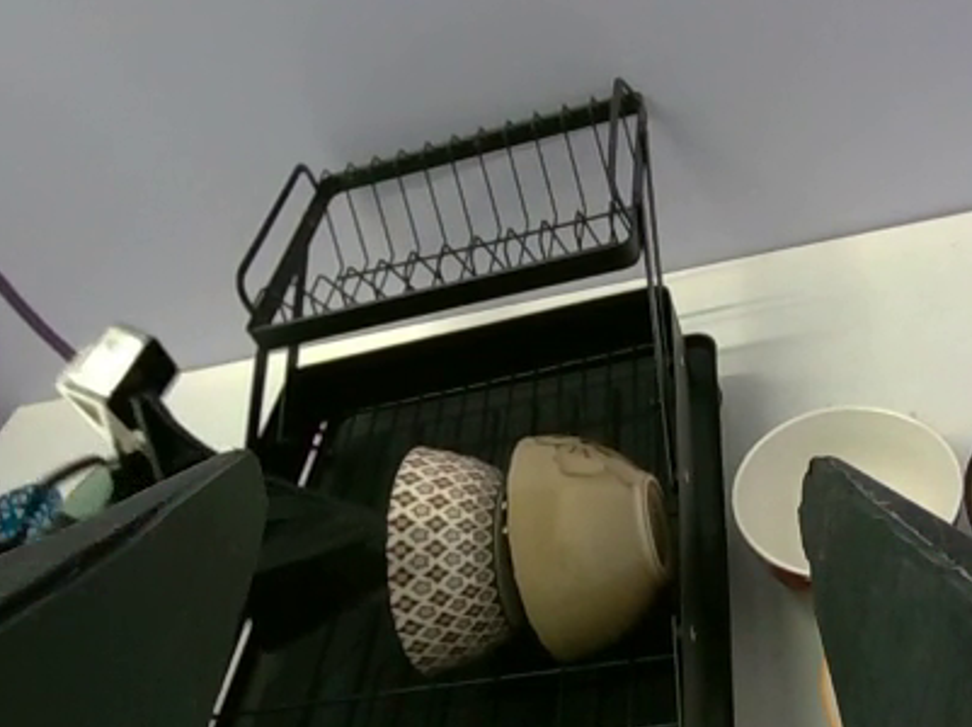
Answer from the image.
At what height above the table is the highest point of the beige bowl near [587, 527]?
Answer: 14.3cm
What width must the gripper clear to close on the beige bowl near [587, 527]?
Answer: 7.6cm
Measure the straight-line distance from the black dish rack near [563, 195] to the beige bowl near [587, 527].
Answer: 36.7cm
